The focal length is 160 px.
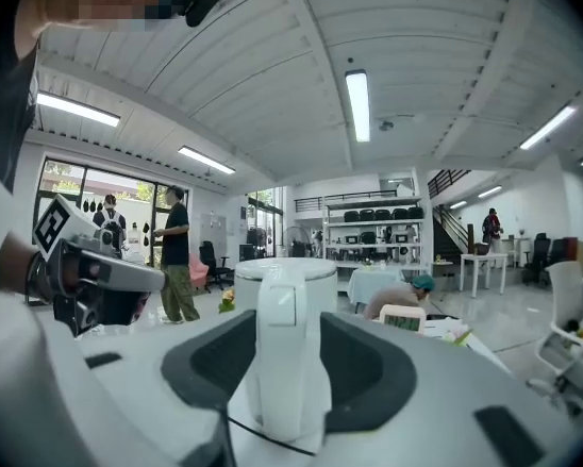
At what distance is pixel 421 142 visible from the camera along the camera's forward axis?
2.253 m

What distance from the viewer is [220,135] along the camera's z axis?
7.580 ft

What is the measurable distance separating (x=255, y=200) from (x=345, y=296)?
3962 mm

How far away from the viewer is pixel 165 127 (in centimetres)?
181.3

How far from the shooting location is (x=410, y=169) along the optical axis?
286.1 cm

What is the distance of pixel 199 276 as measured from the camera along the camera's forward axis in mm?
3150

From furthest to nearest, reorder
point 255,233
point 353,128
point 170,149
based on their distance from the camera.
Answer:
point 255,233, point 170,149, point 353,128

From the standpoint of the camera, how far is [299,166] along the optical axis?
140.89 inches

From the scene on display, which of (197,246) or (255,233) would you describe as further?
(255,233)

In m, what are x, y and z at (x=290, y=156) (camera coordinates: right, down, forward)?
(-0.009, -1.594, 3.156)

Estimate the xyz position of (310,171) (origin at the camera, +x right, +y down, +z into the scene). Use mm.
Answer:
(457, -1514, 3783)

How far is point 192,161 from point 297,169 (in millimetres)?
2409

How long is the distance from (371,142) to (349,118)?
0.855 meters

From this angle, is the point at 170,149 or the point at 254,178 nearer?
the point at 170,149

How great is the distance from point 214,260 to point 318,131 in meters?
3.605

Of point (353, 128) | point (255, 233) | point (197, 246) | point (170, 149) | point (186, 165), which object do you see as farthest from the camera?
point (255, 233)

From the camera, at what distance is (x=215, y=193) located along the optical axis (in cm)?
435.2

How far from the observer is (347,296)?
295.8 cm

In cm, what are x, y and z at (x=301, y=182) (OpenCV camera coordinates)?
(25.2, -127.7, 390.6)

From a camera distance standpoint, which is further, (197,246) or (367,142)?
(197,246)

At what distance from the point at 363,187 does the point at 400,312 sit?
26.198 ft

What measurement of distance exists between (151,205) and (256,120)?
3.177 m

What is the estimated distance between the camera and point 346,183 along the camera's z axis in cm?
739.4
